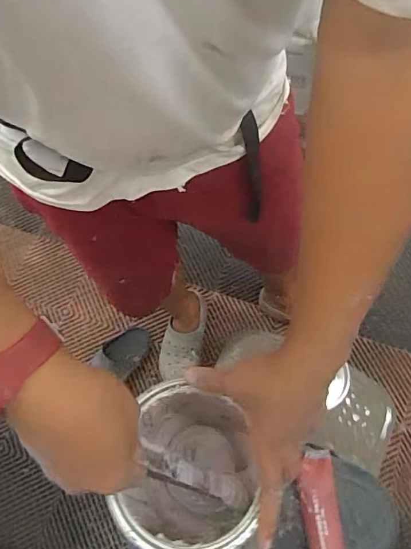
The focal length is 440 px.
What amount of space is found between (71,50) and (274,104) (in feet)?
1.022

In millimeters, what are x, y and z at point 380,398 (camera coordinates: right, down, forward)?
(360, 254, 890)

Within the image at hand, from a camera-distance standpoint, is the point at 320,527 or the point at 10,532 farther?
the point at 10,532

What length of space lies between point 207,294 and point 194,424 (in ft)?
2.440

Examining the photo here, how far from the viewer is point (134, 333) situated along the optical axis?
1.282 meters

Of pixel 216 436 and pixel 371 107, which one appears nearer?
pixel 371 107

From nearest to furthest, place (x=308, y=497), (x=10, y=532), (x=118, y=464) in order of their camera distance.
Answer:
(x=118, y=464), (x=308, y=497), (x=10, y=532)

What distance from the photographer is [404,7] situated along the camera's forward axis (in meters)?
0.210

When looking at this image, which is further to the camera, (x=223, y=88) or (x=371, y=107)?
(x=223, y=88)

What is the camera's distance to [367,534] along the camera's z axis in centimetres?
55.5

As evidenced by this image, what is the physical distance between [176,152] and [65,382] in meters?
0.223

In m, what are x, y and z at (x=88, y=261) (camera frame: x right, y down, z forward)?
(-0.158, -0.017, 0.608)

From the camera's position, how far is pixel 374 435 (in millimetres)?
863

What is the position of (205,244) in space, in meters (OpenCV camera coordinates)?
(0.002, -0.092, 1.389)

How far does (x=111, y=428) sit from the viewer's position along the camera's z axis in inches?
12.40

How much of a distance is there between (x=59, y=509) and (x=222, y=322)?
0.651 metres

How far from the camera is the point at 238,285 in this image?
1.324m

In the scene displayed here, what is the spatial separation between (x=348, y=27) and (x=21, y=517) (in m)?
1.299

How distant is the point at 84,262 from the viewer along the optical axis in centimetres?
60.7

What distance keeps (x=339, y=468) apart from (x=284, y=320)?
0.640 meters

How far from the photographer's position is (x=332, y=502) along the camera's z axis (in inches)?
21.67

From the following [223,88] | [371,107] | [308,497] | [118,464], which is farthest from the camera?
[308,497]

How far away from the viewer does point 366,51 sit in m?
0.244
